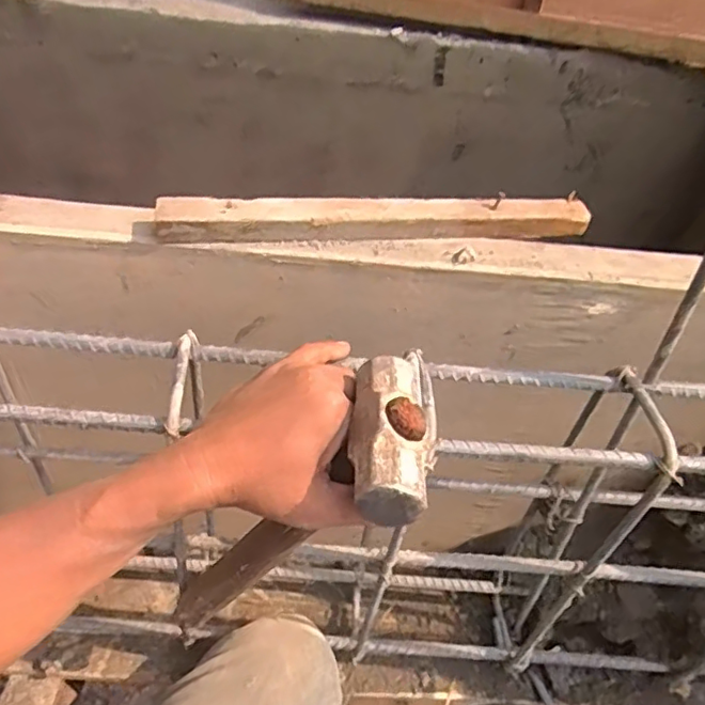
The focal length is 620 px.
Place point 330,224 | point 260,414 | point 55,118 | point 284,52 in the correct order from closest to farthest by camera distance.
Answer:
point 260,414 → point 330,224 → point 284,52 → point 55,118

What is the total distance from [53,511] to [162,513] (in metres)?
0.060

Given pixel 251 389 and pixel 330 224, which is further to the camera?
pixel 330 224

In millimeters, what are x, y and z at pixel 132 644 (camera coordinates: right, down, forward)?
(-225, 299, 637)

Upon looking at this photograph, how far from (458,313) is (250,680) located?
0.343m

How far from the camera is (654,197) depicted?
1049mm

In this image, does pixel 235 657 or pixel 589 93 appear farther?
pixel 589 93

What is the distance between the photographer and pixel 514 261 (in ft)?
1.630

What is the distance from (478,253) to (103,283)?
298 millimetres

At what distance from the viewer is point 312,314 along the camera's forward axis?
20.20 inches

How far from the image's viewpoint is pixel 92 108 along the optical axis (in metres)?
1.029

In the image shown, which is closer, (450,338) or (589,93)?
(450,338)

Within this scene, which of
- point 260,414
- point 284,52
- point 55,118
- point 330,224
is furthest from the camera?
point 55,118

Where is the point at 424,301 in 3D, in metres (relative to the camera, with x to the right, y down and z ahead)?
(0.058, -0.041, 0.498)

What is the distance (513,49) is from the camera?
0.890 m

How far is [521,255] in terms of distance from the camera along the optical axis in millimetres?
504

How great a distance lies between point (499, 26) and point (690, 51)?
26.8cm

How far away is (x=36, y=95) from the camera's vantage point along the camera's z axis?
1011 millimetres

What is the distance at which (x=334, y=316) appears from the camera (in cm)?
51.3

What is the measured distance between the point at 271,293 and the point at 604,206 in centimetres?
79.2

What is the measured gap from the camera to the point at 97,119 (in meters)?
1.043

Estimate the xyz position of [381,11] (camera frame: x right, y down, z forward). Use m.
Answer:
(0.043, -0.497, 0.906)

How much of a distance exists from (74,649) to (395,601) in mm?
337
